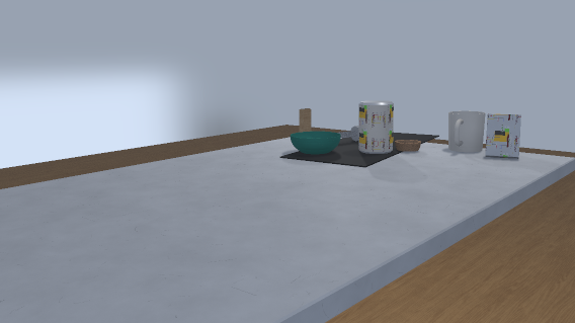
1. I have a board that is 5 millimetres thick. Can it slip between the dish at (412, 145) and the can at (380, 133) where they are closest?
yes
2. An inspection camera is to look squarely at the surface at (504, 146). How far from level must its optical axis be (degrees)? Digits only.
18
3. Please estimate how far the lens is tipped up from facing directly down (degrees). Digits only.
79
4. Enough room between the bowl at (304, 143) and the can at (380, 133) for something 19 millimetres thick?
yes
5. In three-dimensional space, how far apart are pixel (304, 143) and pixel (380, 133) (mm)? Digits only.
163
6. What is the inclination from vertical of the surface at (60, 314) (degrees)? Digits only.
90
